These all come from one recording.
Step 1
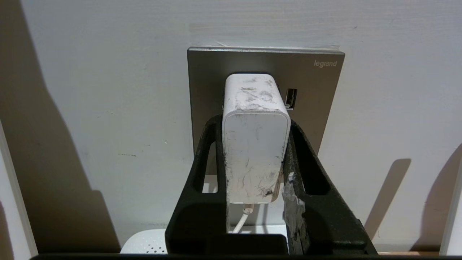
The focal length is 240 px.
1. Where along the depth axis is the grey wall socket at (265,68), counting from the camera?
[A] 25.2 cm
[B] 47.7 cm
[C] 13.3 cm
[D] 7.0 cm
C
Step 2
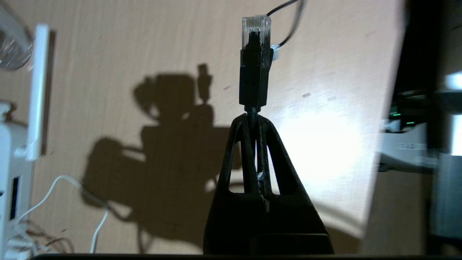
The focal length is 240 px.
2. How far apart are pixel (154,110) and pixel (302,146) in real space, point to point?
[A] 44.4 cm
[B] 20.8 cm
B
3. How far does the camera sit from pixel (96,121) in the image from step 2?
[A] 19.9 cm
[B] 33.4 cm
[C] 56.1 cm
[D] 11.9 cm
B
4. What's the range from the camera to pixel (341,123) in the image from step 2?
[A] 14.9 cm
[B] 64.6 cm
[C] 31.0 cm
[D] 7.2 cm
C
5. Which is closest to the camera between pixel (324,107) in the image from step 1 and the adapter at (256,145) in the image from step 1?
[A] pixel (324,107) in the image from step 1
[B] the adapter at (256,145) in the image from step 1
B
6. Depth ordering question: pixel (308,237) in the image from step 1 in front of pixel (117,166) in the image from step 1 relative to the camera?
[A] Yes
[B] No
A
